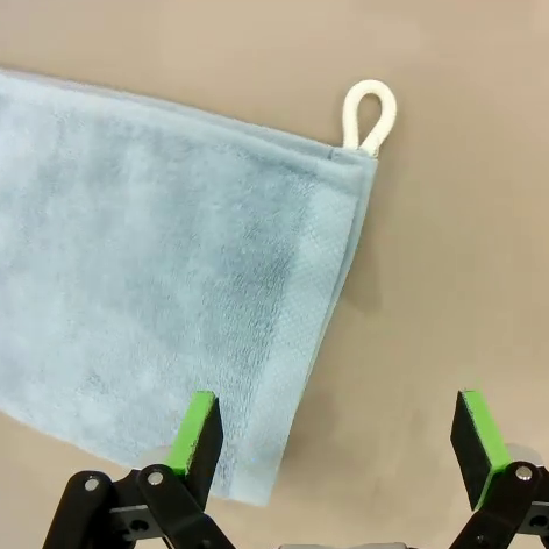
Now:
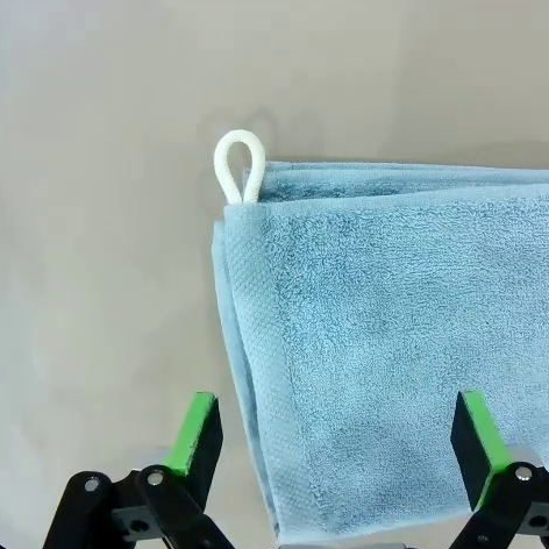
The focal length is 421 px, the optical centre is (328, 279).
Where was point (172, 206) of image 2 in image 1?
out of view
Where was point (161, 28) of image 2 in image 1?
out of view
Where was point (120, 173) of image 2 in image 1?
out of view
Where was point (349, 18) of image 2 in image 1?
out of view
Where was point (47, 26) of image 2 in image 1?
out of view
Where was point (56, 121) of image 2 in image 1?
out of view
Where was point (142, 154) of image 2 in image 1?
out of view
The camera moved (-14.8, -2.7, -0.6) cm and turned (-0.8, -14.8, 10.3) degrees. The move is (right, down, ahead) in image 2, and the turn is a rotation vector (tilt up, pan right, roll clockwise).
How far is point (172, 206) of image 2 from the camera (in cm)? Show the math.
In image 1: out of view, so can't triangulate
Estimated depth ≈ 19.6 cm
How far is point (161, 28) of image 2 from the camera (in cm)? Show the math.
In image 1: out of view, so can't triangulate
Estimated depth ≈ 17.2 cm
